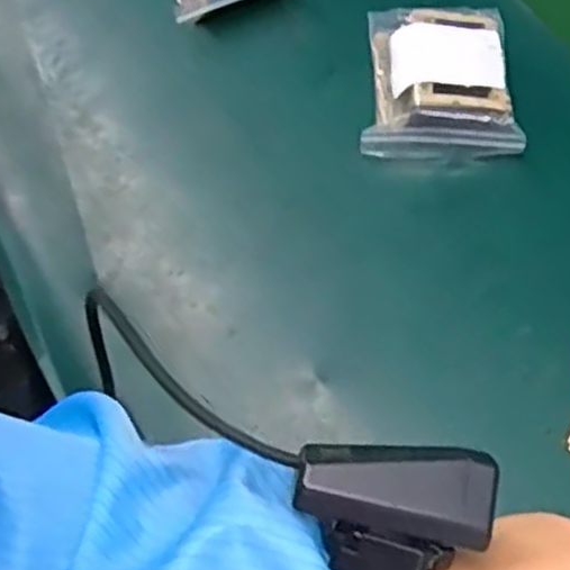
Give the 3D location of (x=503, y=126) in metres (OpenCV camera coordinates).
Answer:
(0.121, -0.088, 0.453)

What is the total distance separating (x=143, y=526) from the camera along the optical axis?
0.983 ft

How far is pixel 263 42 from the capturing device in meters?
0.527

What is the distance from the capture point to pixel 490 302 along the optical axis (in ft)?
1.411

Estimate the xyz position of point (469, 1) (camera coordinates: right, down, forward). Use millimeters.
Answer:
(119, -183, 526)

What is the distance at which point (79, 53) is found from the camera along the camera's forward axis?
53.6 cm

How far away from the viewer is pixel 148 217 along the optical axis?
0.478 meters

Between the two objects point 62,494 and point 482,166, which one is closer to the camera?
point 62,494

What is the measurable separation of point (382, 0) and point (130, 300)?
0.246 meters

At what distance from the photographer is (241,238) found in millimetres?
473

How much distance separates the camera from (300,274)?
459 mm

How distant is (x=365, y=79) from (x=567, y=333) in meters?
0.199

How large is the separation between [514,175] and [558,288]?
0.240 ft

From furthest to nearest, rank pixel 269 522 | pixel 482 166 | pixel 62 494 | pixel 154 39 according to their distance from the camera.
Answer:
pixel 154 39
pixel 482 166
pixel 62 494
pixel 269 522

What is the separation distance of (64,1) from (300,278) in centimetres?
25.8

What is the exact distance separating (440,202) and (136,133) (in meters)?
0.182

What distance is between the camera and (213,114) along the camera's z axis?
1.682 feet

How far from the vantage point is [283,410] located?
404 millimetres

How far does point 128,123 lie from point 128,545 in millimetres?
285

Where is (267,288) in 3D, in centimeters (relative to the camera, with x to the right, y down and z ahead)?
(-0.8, 0.1, 45.5)

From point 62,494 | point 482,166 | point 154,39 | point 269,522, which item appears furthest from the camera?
point 154,39

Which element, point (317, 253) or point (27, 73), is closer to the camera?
point (317, 253)
